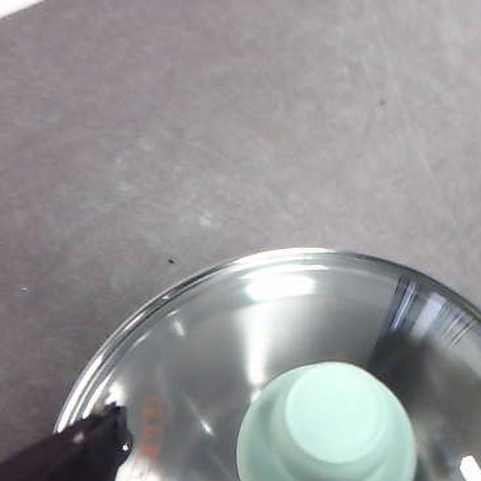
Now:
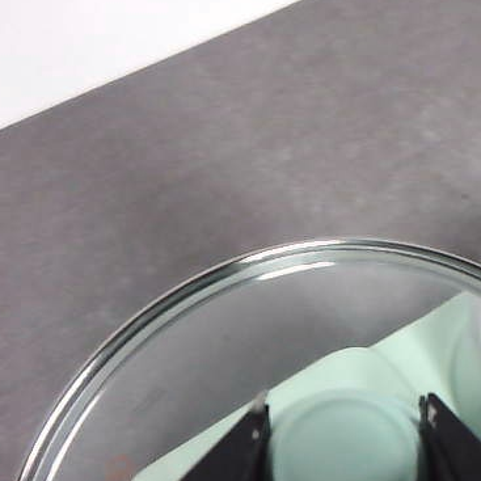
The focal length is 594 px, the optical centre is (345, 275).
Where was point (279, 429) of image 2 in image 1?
moved
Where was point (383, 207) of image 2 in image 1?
[60, 292]
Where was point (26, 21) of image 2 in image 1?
out of view
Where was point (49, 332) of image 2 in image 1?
out of view
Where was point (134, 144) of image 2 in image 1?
out of view
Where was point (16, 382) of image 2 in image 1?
out of view
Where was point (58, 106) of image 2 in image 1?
out of view
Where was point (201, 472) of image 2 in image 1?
on the gripper
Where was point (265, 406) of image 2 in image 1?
moved
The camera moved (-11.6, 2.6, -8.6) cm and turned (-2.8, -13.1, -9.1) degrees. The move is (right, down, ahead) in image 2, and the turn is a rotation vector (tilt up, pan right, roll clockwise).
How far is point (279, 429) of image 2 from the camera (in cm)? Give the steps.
Match in image 1: it moved, so can't triangulate
Depth by eye: about 10.1 cm
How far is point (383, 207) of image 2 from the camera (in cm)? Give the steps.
Match in image 1: (60, 292)
Lens distortion: small
Corrected for the turn = (60, 292) rotated by (2.8, 13.1, 9.1) degrees = (215, 231)
Parallax in x = 215 - 383 = -168 px
Pixels from centre = 215 - 345 = -130 px
Depth = (focal length * move right - pixels from centre * move ahead) / parallax = (594 * (-11.6) - (-130) * (-8.6)) / (-168) = (-6890.4 - 1118) / (-168) = -8008.4 / (-168) = 47.7 cm
